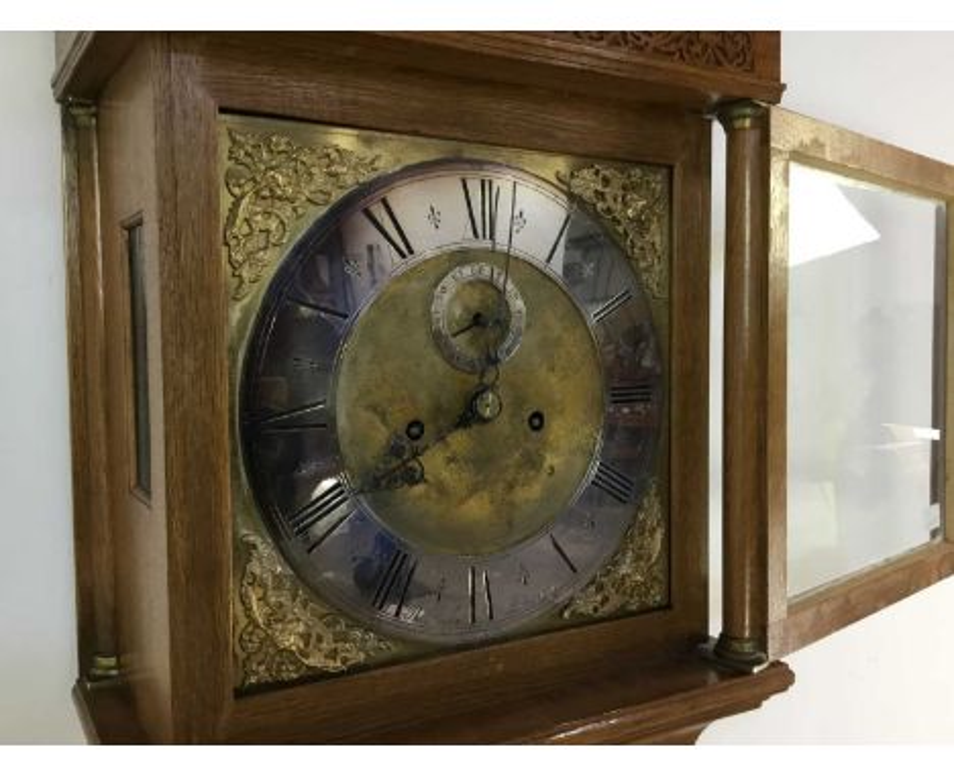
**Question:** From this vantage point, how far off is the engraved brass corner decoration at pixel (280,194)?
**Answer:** about 0.780 m

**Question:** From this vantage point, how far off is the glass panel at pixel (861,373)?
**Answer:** about 1.100 m

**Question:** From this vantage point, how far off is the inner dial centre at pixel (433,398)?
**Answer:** about 0.825 m

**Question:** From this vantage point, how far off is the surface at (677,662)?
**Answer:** about 0.908 m

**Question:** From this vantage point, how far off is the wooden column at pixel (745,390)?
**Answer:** about 0.903 m

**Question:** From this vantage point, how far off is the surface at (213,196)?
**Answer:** about 0.750 m

